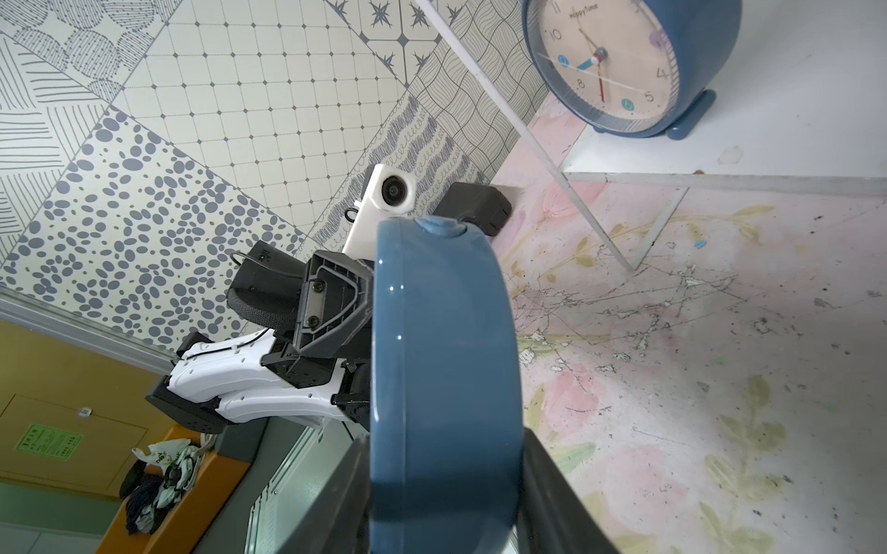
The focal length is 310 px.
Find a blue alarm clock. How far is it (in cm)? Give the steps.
Position in the image: (626, 58)
Edge pixels: (537, 69), (719, 69)
Size in the image = 719 - 537 = 182 px
True size ≈ 11.9 cm
Distance from the camera = focal length · true size / size in the image = 310 · 11.9 / 182 = 20.3 cm
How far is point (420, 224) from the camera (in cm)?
10.1
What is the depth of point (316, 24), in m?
0.554
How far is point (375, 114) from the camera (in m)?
0.630
